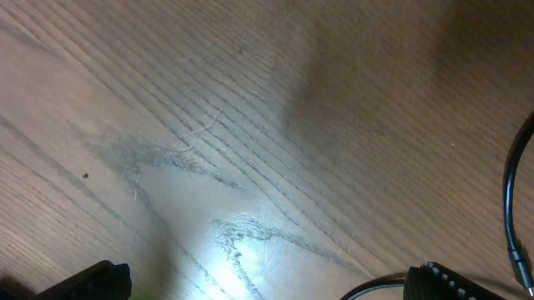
Q: Is the small plug left or right of the gripper, and by how much (inches)? Answer in a sentence.
A: With respect to the gripper tips, the lateral displacement of the small plug is 6.1 inches to the right.
Q: Is the small plug still farther away than 2.4 inches along the line the tool tip is pointing?
A: yes
